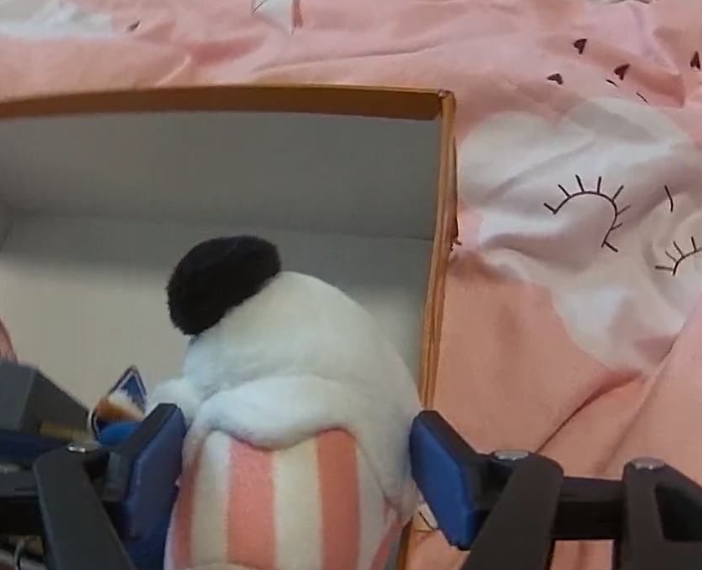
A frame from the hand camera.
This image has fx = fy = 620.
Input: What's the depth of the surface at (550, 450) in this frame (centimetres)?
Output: ~28.7 cm
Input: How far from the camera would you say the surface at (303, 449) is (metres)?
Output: ~0.122 m
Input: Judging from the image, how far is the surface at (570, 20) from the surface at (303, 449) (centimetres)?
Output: ~51.9 cm
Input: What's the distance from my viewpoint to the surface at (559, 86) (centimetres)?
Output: ~35.2 cm
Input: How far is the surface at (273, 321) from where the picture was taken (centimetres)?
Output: ~14.8 cm
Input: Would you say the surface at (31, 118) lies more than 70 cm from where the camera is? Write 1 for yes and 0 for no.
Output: 0
